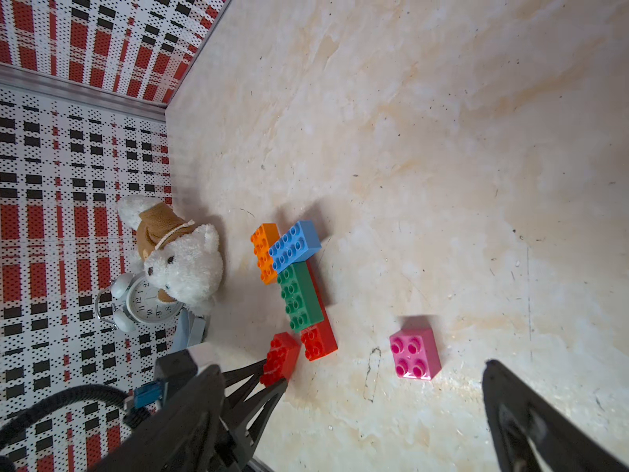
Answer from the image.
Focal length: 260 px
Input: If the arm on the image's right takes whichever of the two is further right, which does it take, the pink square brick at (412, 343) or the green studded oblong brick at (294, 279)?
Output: the pink square brick
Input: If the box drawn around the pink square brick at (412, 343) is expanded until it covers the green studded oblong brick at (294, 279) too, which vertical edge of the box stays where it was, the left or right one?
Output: right
